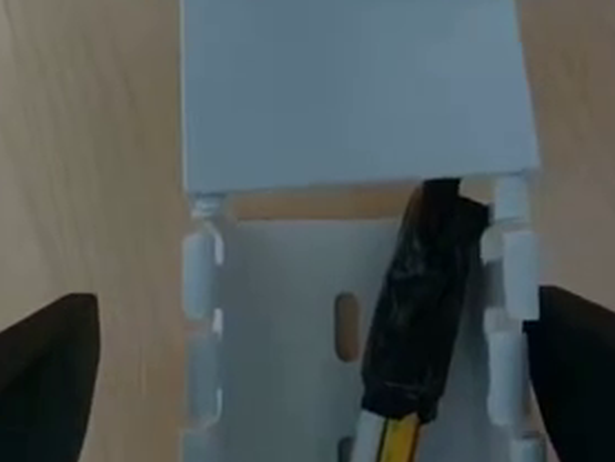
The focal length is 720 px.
Guess how far the surface at (x=267, y=103) is from the lens. A rough figure will do.
4 inches.

Guess how far the surface at (x=7, y=63) is from the lens. A rough figure will do.
6 inches.

Guess how far the surface at (x=414, y=63) is from the lens. A rough figure will do.
4 inches.

Guess how far the surface at (x=533, y=314) is from the lens. A rough figure will do.
4 inches.

Guess how far the surface at (x=41, y=7) is from the lens. A rough figure will do.
6 inches.

